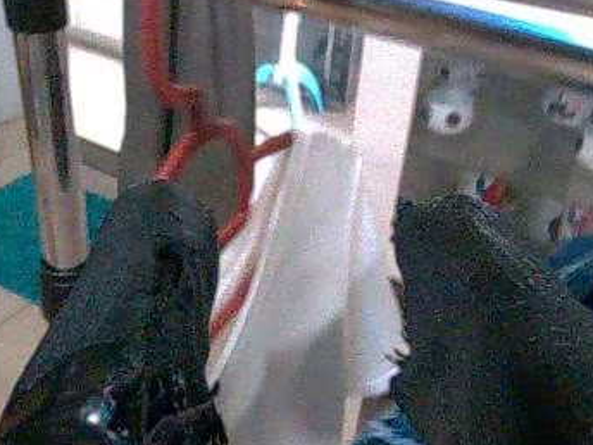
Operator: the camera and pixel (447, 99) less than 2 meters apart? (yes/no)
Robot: Yes.
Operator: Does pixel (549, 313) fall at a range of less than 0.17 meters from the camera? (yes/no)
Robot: Yes.
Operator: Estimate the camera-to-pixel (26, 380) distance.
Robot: 0.07 meters.
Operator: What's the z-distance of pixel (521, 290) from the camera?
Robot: 0.07 meters.
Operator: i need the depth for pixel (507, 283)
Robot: 0.07 meters.
